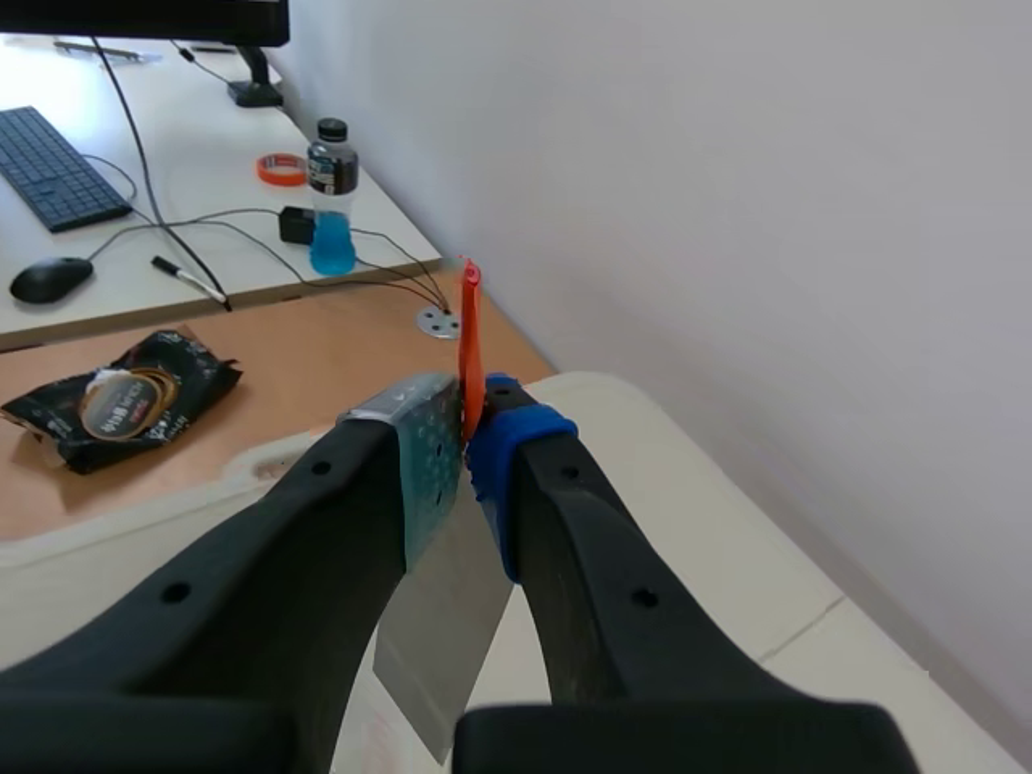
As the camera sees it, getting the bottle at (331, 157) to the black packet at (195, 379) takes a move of 123 millimeters to the left, 296 millimeters down and 110 millimeters back.
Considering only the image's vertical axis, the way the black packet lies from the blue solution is down.
